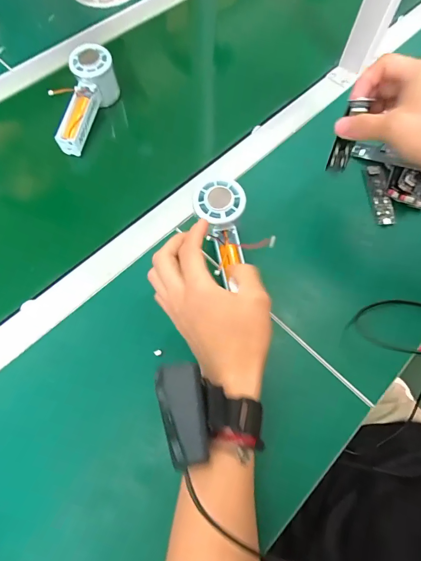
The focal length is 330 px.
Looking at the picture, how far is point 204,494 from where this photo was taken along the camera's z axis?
223 millimetres

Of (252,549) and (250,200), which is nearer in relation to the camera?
(252,549)

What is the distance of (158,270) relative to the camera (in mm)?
299

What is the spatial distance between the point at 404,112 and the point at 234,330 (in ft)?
0.793

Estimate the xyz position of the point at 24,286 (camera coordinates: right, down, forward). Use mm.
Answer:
(-593, 19, 1060)

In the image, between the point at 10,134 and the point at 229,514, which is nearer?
the point at 229,514

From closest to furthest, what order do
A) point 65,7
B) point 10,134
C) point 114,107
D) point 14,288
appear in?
point 114,107
point 65,7
point 10,134
point 14,288

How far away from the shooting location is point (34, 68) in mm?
518

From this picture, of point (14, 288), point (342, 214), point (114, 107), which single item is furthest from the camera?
point (14, 288)

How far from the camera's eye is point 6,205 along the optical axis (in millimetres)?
997

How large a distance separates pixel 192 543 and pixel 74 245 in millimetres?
1040

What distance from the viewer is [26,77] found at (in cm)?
52.5

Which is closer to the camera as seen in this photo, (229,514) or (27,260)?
(229,514)

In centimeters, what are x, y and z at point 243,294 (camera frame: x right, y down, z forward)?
(2.7, 1.2, 27.5)

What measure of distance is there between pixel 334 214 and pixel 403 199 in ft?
0.275

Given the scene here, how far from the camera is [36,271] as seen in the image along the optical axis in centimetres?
108.5

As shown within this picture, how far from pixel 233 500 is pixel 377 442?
0.935 feet

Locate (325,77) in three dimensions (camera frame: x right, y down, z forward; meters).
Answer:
(0.182, -0.321, 0.526)

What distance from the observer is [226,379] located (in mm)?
260

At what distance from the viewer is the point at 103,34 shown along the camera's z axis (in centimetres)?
55.9

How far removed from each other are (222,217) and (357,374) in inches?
8.70

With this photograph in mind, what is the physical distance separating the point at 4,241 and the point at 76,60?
742 mm

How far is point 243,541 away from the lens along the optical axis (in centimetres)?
21.5
